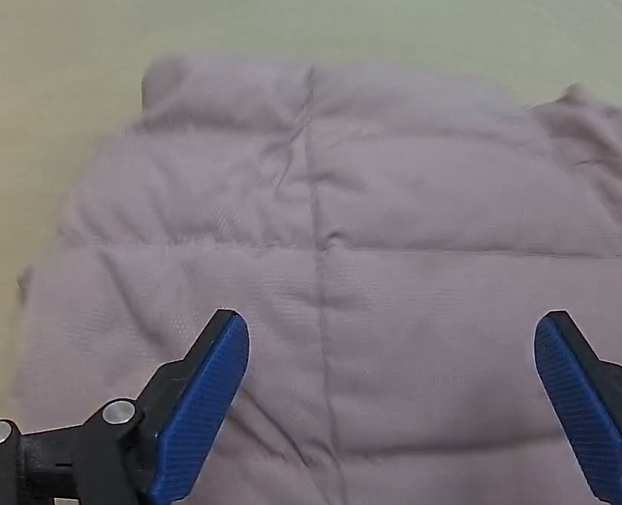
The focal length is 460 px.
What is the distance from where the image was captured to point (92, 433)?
0.237ft

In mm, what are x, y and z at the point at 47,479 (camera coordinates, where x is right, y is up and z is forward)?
(-47, -40, 64)

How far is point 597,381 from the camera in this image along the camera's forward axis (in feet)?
0.246

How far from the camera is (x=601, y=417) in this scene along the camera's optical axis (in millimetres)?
67

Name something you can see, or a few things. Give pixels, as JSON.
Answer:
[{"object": "folded mauve quilted garment", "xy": [405, 314]}]

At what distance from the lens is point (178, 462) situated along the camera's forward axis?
0.073 m

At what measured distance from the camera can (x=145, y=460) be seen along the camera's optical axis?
69mm

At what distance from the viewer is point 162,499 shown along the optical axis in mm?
65

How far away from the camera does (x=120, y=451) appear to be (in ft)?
0.224

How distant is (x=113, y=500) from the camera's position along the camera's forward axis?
57 millimetres

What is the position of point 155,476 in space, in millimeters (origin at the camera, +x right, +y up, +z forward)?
(-26, -36, 66)
